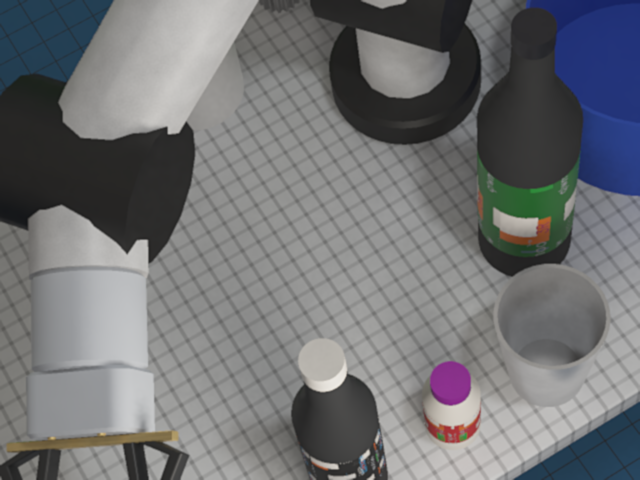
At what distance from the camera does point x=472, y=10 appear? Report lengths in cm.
140.5
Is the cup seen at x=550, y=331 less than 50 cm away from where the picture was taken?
no
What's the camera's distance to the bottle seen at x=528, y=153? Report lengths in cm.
111.0
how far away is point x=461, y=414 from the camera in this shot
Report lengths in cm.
116.2
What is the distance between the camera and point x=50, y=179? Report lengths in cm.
97.4
